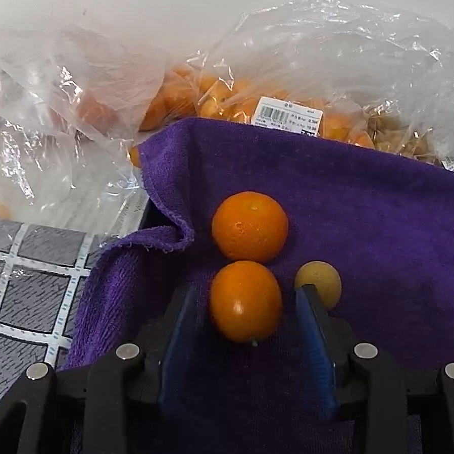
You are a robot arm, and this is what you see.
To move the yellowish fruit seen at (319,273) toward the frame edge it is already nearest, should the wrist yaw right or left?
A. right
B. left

B.

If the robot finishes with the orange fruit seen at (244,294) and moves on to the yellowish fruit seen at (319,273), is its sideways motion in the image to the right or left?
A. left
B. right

B.

